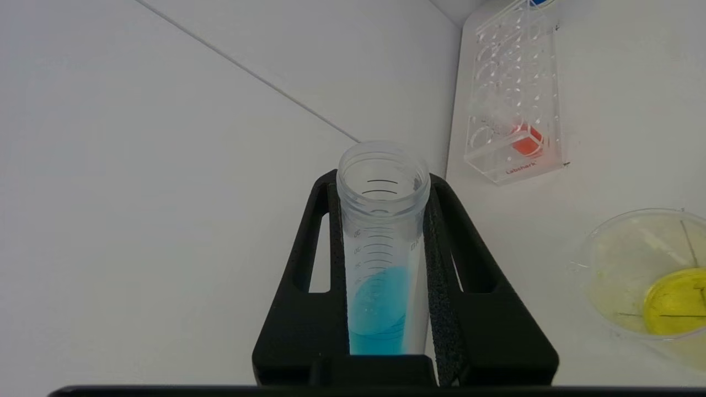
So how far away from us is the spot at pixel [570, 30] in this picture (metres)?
0.479 metres.
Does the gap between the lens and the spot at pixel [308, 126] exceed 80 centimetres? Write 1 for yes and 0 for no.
0
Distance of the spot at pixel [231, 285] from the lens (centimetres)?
33.5 centimetres.
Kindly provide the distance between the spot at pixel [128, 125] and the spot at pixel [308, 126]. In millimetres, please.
191 millimetres.
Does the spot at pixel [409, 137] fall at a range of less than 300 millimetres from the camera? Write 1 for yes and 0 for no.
0
